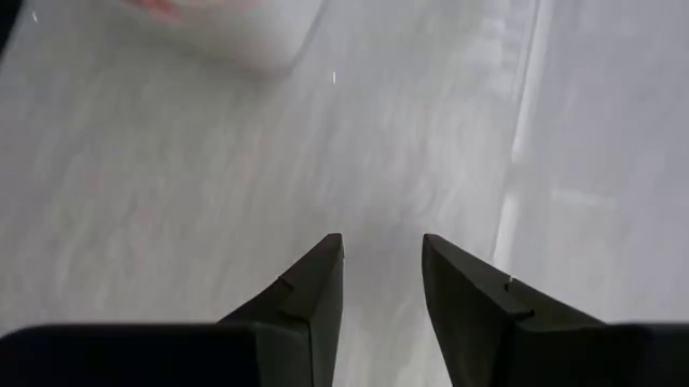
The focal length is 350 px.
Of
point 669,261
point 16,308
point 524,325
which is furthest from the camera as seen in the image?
point 16,308

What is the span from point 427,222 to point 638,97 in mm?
135

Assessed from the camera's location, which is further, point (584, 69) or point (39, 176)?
point (39, 176)

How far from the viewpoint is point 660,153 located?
7.31 inches

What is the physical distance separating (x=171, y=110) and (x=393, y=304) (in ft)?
0.588

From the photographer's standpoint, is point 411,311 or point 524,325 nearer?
point 524,325

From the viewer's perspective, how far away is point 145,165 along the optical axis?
8.60 inches

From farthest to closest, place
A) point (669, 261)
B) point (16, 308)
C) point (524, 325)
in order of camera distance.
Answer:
point (16, 308), point (669, 261), point (524, 325)

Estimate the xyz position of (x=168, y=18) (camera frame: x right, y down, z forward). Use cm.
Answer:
(-8.7, -8.7, 17.3)

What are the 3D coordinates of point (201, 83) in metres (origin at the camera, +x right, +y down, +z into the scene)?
(-0.091, -0.070, 0.222)

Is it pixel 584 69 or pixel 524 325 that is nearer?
pixel 524 325

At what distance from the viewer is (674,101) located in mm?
189

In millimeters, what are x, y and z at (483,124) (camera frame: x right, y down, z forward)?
(79, -39, 199)

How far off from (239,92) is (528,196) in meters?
0.180

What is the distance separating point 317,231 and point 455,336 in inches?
4.99

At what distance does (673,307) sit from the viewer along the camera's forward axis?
0.572 feet

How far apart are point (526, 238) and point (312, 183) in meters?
0.121

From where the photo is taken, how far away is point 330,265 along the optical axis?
0.268 feet

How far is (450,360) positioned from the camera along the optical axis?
8.5 centimetres

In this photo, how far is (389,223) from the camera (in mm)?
197

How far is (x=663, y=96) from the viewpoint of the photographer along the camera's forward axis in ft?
0.623

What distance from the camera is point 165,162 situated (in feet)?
0.713

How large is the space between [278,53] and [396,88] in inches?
2.75
